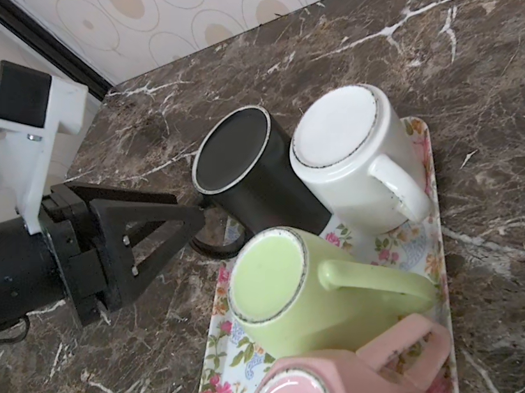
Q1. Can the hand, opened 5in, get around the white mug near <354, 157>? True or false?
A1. true

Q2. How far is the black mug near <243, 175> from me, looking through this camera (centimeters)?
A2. about 30.9cm

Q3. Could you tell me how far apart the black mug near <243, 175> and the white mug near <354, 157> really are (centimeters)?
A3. about 8.2cm

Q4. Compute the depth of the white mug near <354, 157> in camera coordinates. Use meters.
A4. about 0.284m

